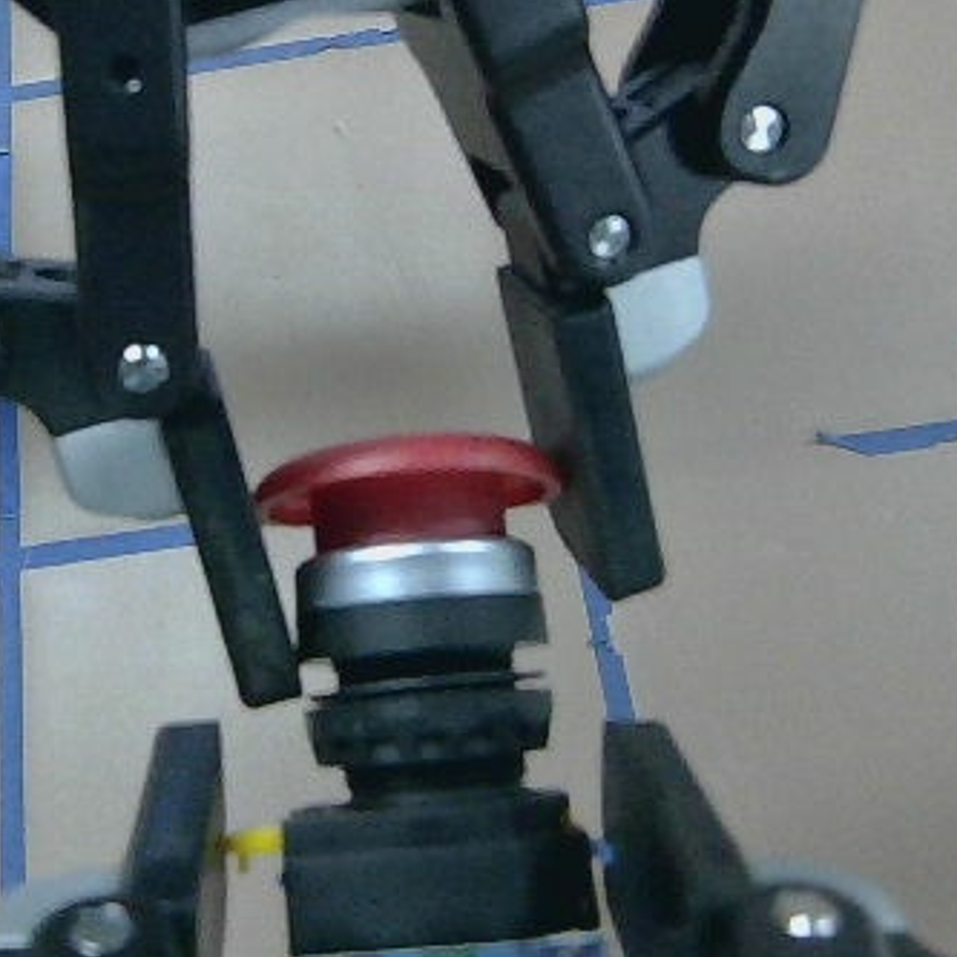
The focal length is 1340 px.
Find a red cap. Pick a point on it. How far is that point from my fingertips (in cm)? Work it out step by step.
Where the fingertips would meet: at (411, 803), depth ≈ 16.0 cm
Red cap: at (438, 487), depth ≈ 15.3 cm
Forward = object depth − fingertip depth = 15.3 − 16.0 = -0.7 cm
Right of the fingertips ≈ 0.3 cm
Down from the fingertips ≈ -3.9 cm
Total distance = √(forward² + right² + down²) = √((-0.7)² + 0.3² + (-3.9)²) = 4.0 cm
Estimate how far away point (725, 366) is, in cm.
56.5
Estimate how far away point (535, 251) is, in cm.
15.3
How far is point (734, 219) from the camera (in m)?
0.59
